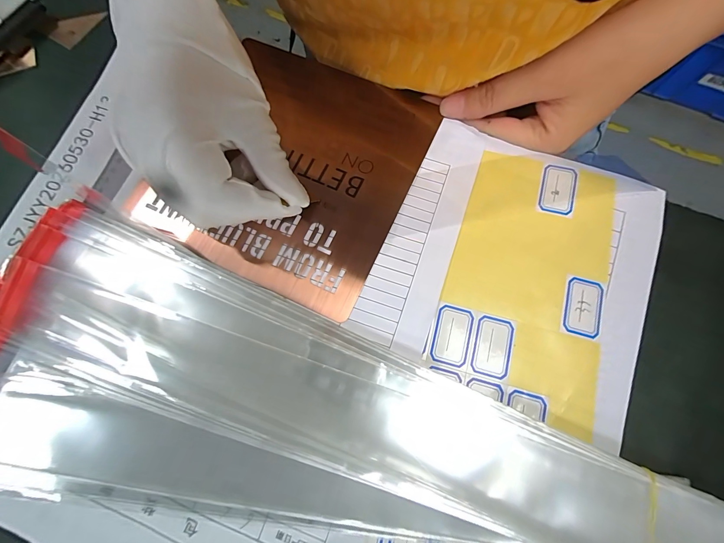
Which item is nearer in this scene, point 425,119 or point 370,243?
point 370,243

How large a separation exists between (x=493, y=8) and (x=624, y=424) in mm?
211

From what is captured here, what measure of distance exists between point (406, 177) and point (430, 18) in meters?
0.08

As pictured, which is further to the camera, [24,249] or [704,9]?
[24,249]

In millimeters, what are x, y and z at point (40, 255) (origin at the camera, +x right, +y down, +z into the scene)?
(-182, -9, 178)

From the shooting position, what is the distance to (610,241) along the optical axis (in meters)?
0.18

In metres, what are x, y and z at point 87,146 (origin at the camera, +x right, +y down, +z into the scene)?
(-0.181, -0.082, 0.208)

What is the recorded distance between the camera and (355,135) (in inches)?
8.08

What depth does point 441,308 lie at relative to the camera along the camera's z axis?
174 millimetres

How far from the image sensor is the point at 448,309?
174 millimetres

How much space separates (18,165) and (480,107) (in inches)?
11.66

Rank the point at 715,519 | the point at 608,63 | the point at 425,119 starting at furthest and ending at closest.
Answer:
the point at 425,119
the point at 608,63
the point at 715,519

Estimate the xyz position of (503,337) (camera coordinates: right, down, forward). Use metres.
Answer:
(0.076, 0.035, 0.168)

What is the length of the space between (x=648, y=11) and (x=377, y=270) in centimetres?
18.1

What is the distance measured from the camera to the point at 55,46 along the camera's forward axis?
23.2 cm

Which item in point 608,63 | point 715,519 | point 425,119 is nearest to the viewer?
point 715,519

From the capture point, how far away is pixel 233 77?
0.15 metres

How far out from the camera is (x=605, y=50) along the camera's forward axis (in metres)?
0.16

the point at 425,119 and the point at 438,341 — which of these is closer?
the point at 438,341

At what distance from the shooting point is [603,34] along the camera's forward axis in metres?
0.16

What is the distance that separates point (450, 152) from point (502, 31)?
6.3cm

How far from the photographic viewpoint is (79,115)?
0.693ft

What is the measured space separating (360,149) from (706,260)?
20.9 centimetres
